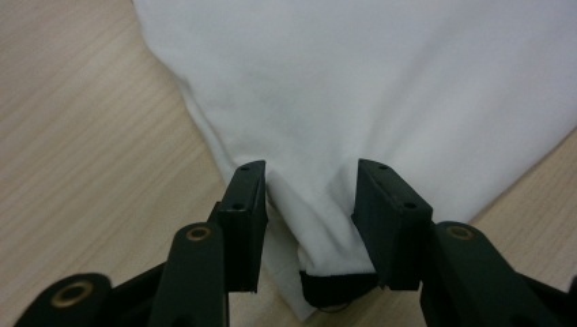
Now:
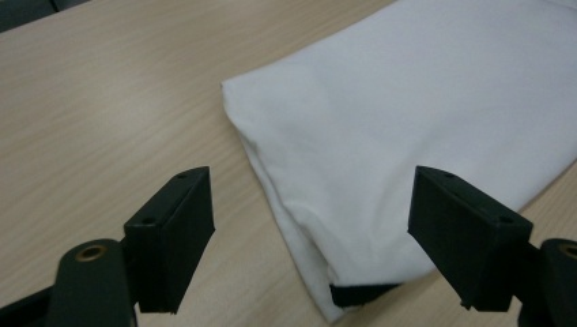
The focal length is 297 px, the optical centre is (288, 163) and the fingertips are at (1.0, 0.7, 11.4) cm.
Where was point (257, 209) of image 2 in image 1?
[201, 169]
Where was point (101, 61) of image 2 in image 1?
out of view
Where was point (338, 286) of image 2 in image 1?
[312, 275]
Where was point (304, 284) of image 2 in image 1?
[265, 267]
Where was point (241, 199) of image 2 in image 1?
[179, 159]
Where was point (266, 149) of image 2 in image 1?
[201, 86]
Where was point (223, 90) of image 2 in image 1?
[136, 9]
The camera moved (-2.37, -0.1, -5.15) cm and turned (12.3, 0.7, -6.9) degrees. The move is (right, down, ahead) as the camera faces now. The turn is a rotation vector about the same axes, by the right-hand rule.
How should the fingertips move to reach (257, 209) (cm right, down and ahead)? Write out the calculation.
Match in image 1: (201, 169)
Lens distortion: small
Corrected for the turn = (201, 169) rotated by (-12.3, -0.7, 6.9) degrees = (191, 223)
Disparity in x = 191 − 257 = -66 px
Pixels from centre = 191 − 288 = -97 px
Depth = (focal length × move right − pixels from centre × move ahead) ÷ disparity = (297 × (-2.37) − (-97) × (-5.15)) ÷ (-66) = (-703.89 − 499.55) ÷ (-66) = -1203.44 ÷ (-66) = 18.2 cm
Right of the camera = (x − centre x) × depth ÷ focal length = (257 − 288) × 18.2 ÷ 297 = -1.9 cm
Down from the camera = (y − centre y) × depth ÷ focal length = (209 − 163) × 18.2 ÷ 297 = 2.8 cm
Offset = (right, down, depth) − fingertips = (-1.9, 2.8, 18.2) − (1.0, 0.7, 11.4) = (-2.9, 2.1, 6.8) cm
Between the fingers? no
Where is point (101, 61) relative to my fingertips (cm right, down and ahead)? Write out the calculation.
Match in image 1: out of view, so can't triangulate
Depth by eye ≈ 26.5 cm
Right of the camera ≈ -16.9 cm
Down from the camera ≈ -9.2 cm
Offset = (right, down, depth) − fingertips = (-16.9, -9.2, 26.5) − (1.0, 0.7, 11.4) = (-17.9, -9.9, 15.1) cm
Between the fingers? no
